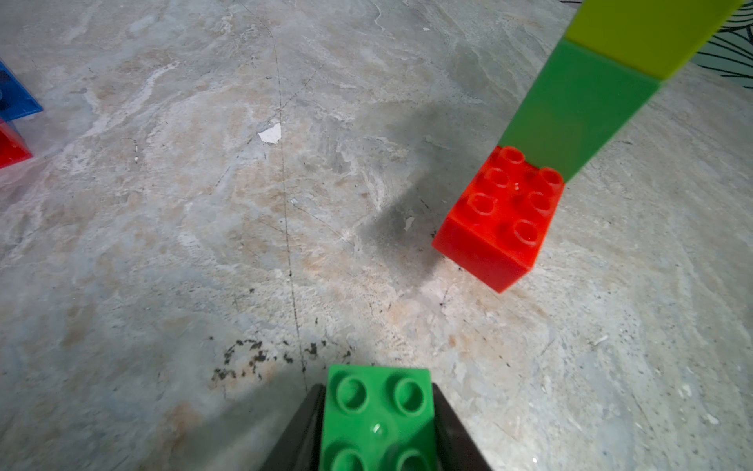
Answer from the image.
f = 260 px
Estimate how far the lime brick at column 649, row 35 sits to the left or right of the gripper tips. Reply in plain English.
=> I need to move sideways to line up with the lime brick at column 649, row 35, and the move is 7.7 centimeters to the right.
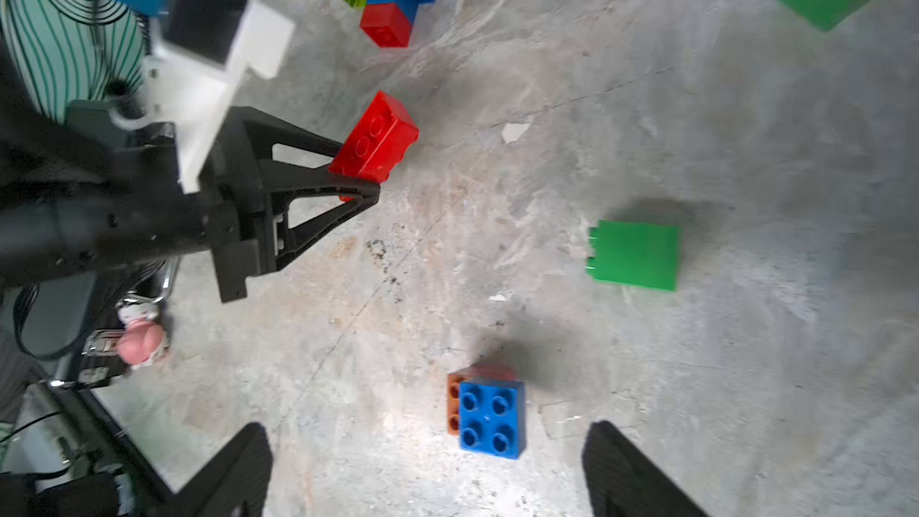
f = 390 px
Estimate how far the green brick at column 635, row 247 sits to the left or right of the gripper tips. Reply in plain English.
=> I need to move sideways to line up with the green brick at column 635, row 247, and the move is 11.5 centimeters to the right.
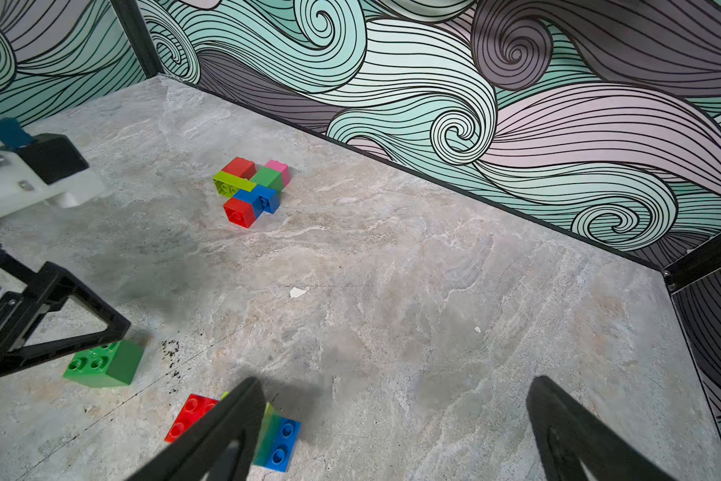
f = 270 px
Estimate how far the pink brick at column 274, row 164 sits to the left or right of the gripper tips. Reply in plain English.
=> I need to move sideways to line up with the pink brick at column 274, row 164, and the move is 20.0 centimeters to the left.
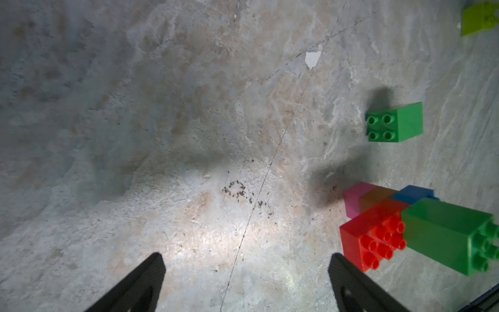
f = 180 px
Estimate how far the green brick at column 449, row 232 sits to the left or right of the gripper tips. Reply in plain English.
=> I need to move sideways to line up with the green brick at column 449, row 232, and the move is 14.2 centimeters to the right.
